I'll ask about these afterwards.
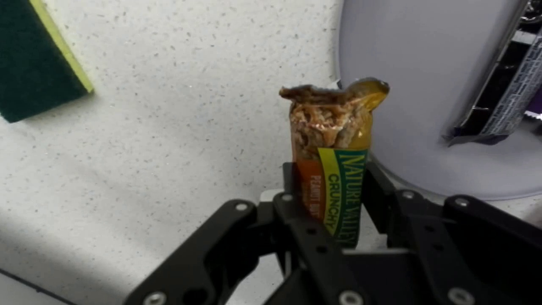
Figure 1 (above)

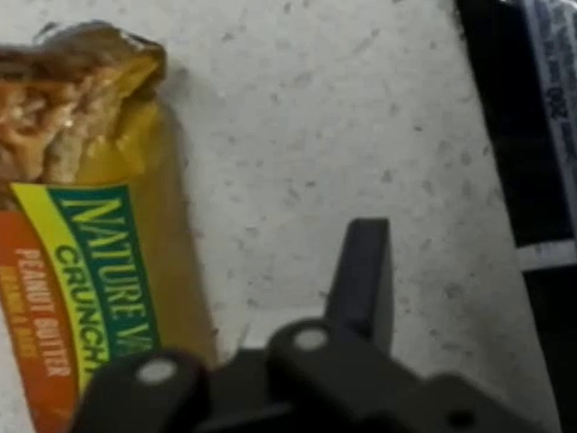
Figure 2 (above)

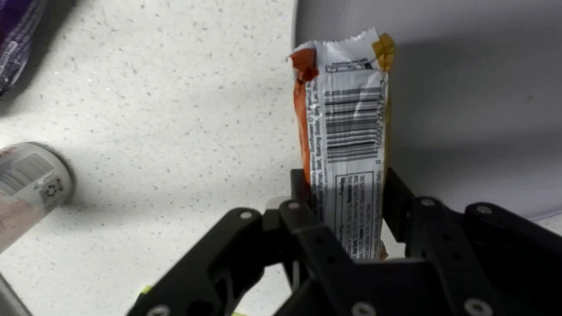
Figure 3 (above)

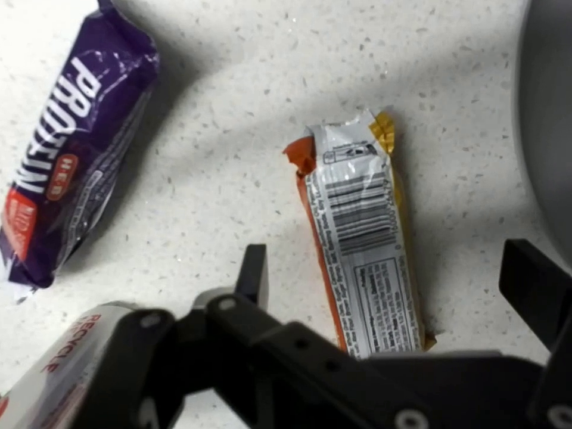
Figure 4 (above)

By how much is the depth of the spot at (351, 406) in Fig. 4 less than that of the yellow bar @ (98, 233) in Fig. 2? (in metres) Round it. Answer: 0.13 meters.
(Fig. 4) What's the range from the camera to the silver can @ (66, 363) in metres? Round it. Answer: Roughly 0.19 meters.
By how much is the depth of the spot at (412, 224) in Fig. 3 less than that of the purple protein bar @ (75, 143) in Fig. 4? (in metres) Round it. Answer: 0.05 meters.
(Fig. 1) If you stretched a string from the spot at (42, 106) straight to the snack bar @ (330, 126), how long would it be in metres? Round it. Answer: Roughly 0.22 meters.
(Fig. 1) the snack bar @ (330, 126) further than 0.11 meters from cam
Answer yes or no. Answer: Yes.
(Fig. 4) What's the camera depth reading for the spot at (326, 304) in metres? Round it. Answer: Roughly 0.22 meters.
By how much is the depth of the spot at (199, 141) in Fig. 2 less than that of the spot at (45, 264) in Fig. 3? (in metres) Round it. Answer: 0.10 meters.
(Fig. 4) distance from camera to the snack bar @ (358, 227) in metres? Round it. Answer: Roughly 0.18 meters.
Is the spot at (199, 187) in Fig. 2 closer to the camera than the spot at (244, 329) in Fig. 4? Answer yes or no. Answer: No.
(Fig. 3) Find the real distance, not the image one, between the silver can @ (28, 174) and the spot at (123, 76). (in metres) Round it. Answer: Roughly 0.09 meters.
